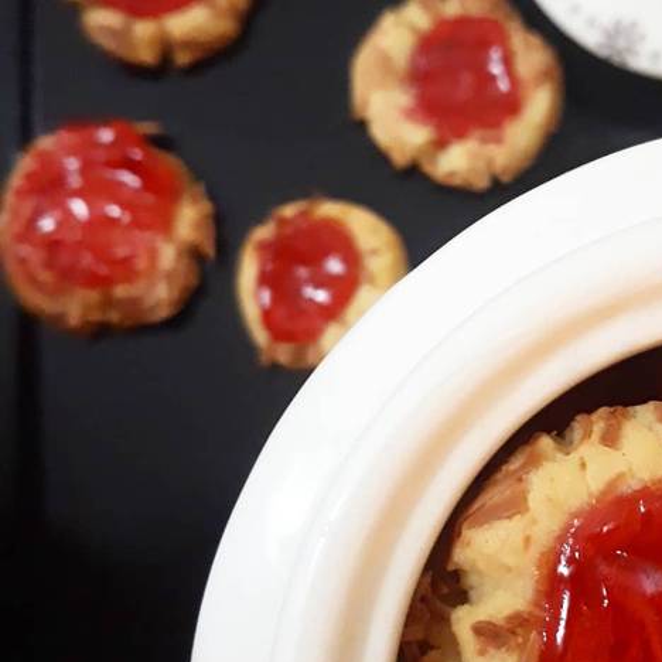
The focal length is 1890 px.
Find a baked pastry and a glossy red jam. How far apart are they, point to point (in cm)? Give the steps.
Baked pastry: at (314, 276), depth ≈ 46.0 cm
Glossy red jam: at (92, 207), depth ≈ 45.4 cm
Offset across the image ≈ 5.5 cm
Depth offset = 46.0 - 45.4 = 0.6 cm
Total distance = √(offset across the image² + depth offset²) = √(5.5² + 0.6²) = 5.5 cm
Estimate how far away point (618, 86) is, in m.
0.475
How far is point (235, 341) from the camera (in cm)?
46.2
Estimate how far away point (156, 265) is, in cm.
45.3
